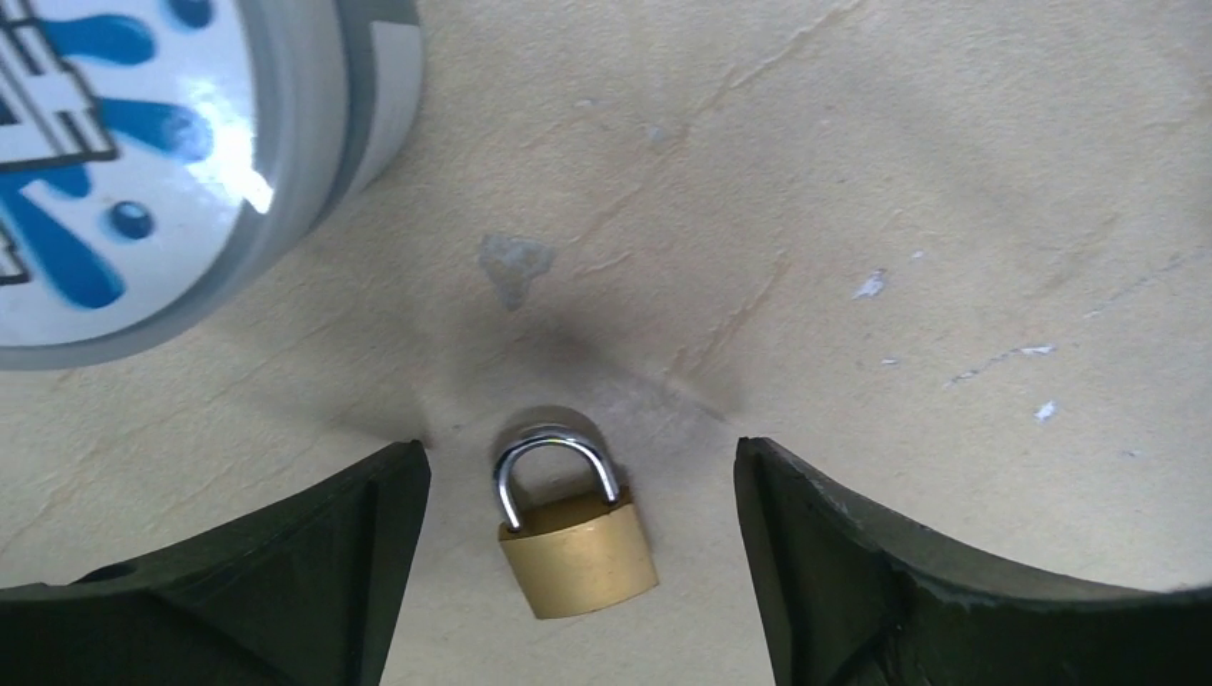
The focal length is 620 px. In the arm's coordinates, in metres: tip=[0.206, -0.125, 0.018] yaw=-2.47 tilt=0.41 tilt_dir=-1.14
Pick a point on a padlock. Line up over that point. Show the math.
Padlock: pixel (573, 543)
Where the gripper would land: (580, 431)
Error right in the picture ≈ -0.003 m
Error up in the picture ≈ -0.026 m
Picture right, in the arm's axes = (cos(yaw), sin(yaw)) = (cos(-2.47), sin(-2.47)) = (-0.783, -0.622)
Picture up, in the arm's axes = (-sin(yaw), cos(yaw)) = (0.622, -0.783)
Move = error right × picture right + error up × picture up = -0.003 × (-0.783, -0.622) + (-0.026) × (0.622, -0.783) = (-0.014, 0.022) m
Goal = tip + move = (0.206, -0.125) + (-0.014, 0.022) = (0.192, -0.103) m
Distance to move = √((-0.014)² + 0.022²) = 0.026 m
Lined up already (within 0.02 m)? 0.026 ≥ 0.02, so no
